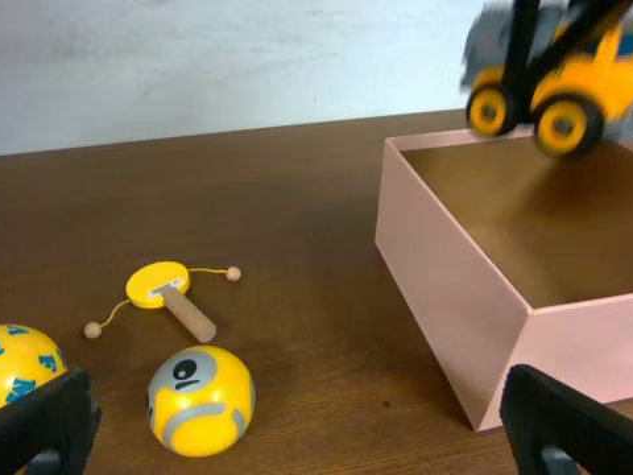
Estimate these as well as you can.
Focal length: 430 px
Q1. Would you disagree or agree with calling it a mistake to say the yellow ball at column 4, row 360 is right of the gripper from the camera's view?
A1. Agree

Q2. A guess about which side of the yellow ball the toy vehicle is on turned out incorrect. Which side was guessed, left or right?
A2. Left

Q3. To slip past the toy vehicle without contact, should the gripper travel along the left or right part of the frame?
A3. Left

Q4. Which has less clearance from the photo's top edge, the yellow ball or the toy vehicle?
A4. The toy vehicle

